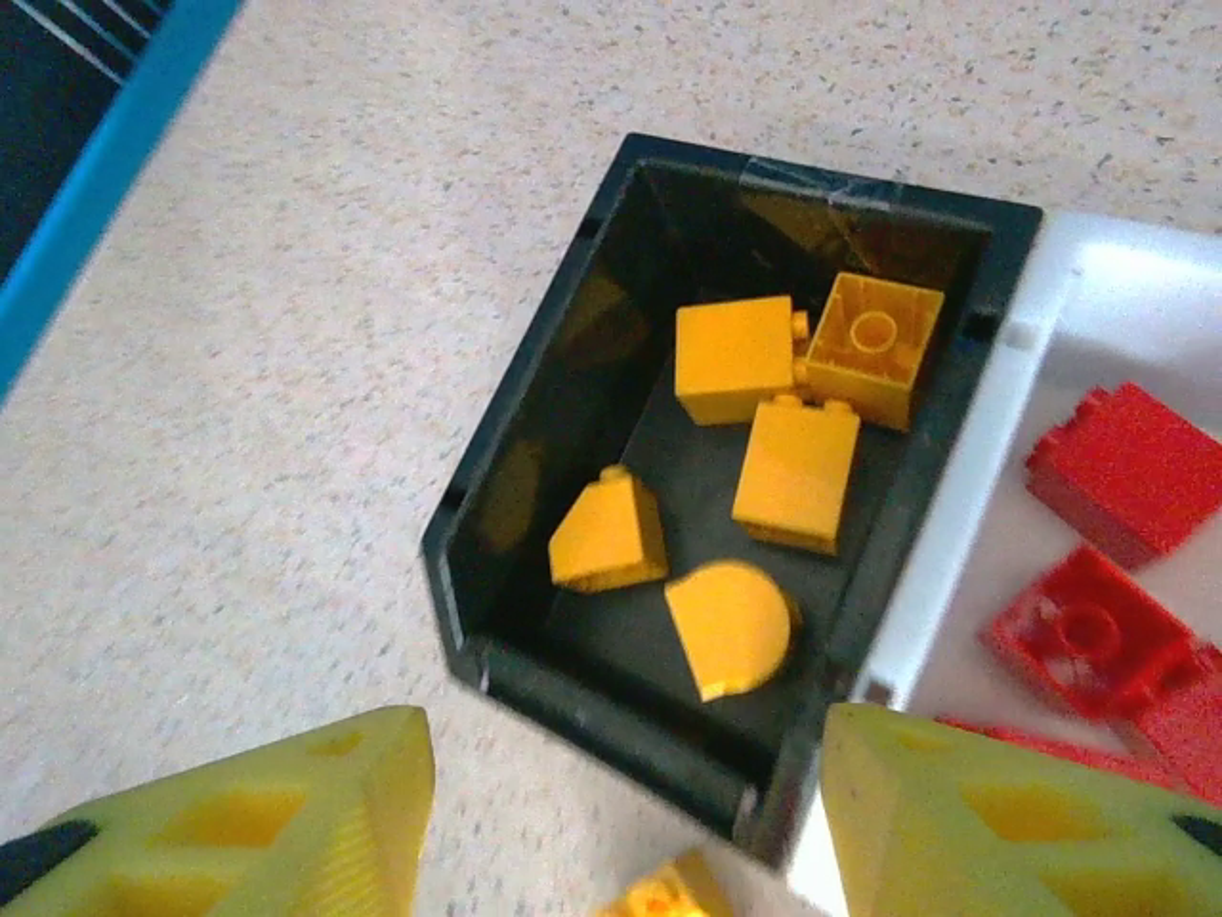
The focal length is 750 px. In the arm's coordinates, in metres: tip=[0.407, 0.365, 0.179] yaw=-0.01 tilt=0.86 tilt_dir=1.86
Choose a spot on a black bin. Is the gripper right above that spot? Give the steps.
Black bin: pixel (550, 392)
Going straight down, the gripper lands at: (786, 740)
Gap right in the picture ~ -0.054 m
Gap up in the picture ~ 0.098 m
Picture right, in the arm's axes = (cos(yaw), sin(yaw)) = (cos(-0.01), sin(-0.01)) = (1.000, -0.010)
Picture up, in the arm's axes = (-sin(yaw), cos(yaw)) = (0.010, 1.000)
Move = gap right * picture right + gap up * picture up = -0.054 * (1.000, -0.010) + 0.098 * (0.010, 1.000) = (-0.053, 0.099) m
New position = tip + move = (0.407, 0.365) + (-0.053, 0.099) = (0.354, 0.464) m
Length of the move = sqrt((-0.053)**2 + 0.099**2) = 0.112 m
Lined up (within 0.02 m)? 0.112 >= 0.02, so no
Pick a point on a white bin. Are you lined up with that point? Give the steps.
White bin: pixel (1079, 316)
Going straight down, the gripper lands at: (786, 740)
Gap right in the picture ~ 0.092 m
Gap up in the picture ~ 0.105 m
Picture right, in the arm's axes = (cos(yaw), sin(yaw)) = (cos(-0.01), sin(-0.01)) = (1.000, -0.010)
Picture up, in the arm's axes = (-sin(yaw), cos(yaw)) = (0.010, 1.000)
Move = gap right * picture right + gap up * picture up = 0.092 * (1.000, -0.010) + 0.105 * (0.010, 1.000) = (0.093, 0.104) m
New position = tip + move = (0.407, 0.365) + (0.093, 0.104) = (0.500, 0.469) m
Length of the move = sqrt(0.093**2 + 0.104**2) = 0.140 m
Lined up (within 0.02 m)? 0.140 >= 0.02, so no
